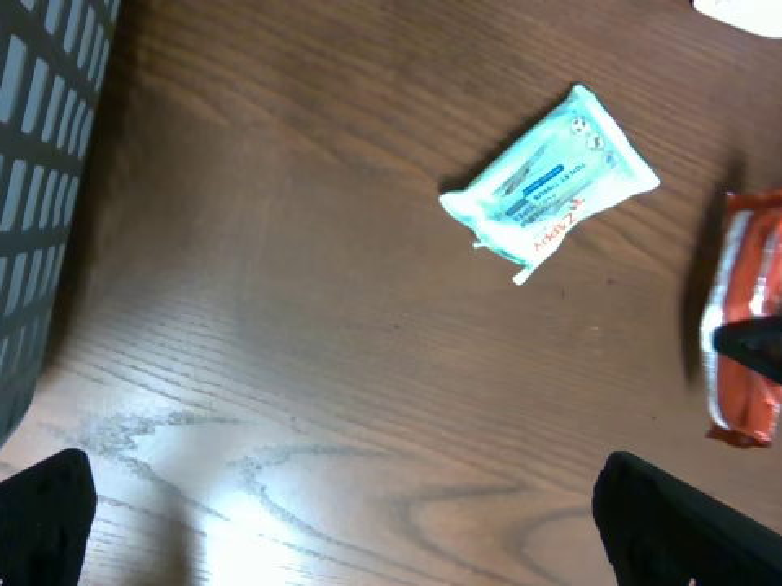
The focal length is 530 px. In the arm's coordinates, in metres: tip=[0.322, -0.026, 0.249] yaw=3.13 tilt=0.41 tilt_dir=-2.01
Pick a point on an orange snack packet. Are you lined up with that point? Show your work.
Orange snack packet: pixel (763, 217)
Going straight down, the gripper lands at: (270, 311)
Error right in the image ≈ 0.337 m
Error up in the image ≈ 0.066 m
Image right, in the arm's axes = (cos(yaw), sin(yaw)) = (cos(3.13), sin(3.13)) = (-1.000, 0.012)
Image up, in the arm's axes = (-sin(yaw), cos(yaw)) = (-0.012, -1.000)
Move = error right · image right + error up · image up = 0.337 · (-1.000, 0.012) + 0.066 · (-0.012, -1.000) = (-0.338, -0.062) m
Goal = tip + move = (0.322, -0.026) + (-0.338, -0.062) = (-0.016, -0.088) m
Distance to move = √((-0.338)² + (-0.062)²) = 0.344 m
Lined up (within 0.02 m)? 0.344 ≥ 0.02, so no
